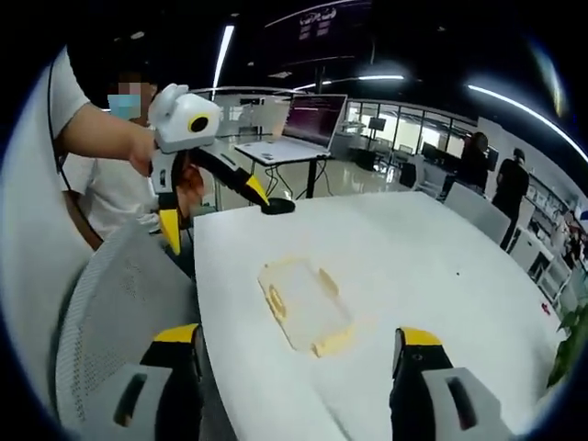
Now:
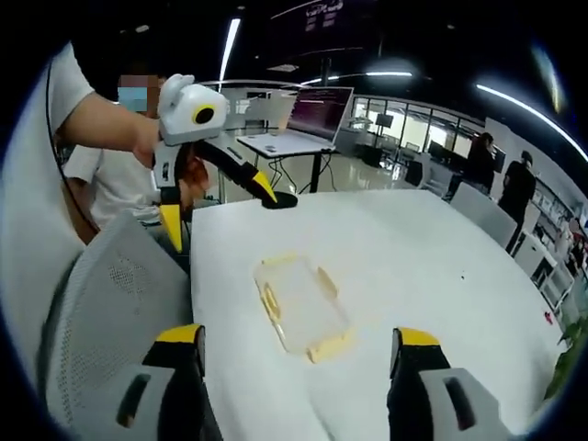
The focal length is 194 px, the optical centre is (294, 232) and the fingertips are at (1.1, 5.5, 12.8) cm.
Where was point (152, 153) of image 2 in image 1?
[148, 161]
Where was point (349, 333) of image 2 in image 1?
[352, 328]
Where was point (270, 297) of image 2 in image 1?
[275, 297]
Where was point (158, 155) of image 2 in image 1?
[155, 163]
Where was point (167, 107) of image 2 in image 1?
[162, 117]
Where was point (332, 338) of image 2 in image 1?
[336, 334]
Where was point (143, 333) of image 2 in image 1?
[147, 336]
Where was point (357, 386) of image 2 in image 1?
[362, 379]
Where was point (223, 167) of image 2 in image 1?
[218, 174]
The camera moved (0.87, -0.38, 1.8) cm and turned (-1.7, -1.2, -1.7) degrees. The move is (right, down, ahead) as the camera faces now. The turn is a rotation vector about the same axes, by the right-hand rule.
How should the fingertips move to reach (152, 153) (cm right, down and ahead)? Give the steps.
In image 1: (148, 161)
Lens distortion: too large to triangulate
Estimated depth ≈ 18.7 cm
Right of the camera ≈ -18.7 cm
Down from the camera ≈ -10.3 cm
From the fingertips = (right, down, depth) - fingertips = (-18.7, -10.3, 18.7) - (1.1, 5.5, 12.8) = (-19.8, -15.8, 5.9) cm
Would the fingertips close on that exact spot? no
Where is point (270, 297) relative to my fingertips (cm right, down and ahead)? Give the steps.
In image 1: (275, 297)
Lens distortion: small
With the camera's turn undone = (275, 297) rotated by (1.7, 1.2, 1.7) degrees = (277, 290)
Shift in x = 277 - 270 = 7 px, too small to triangulate
Estimated depth ≈ 26.3 cm
Right of the camera ≈ -3.4 cm
Down from the camera ≈ 9.2 cm
From the fingertips = (right, down, depth) - fingertips = (-3.4, 9.2, 26.3) - (1.1, 5.5, 12.8) = (-4.5, 3.7, 13.5) cm
Would the fingertips close on that exact spot? no
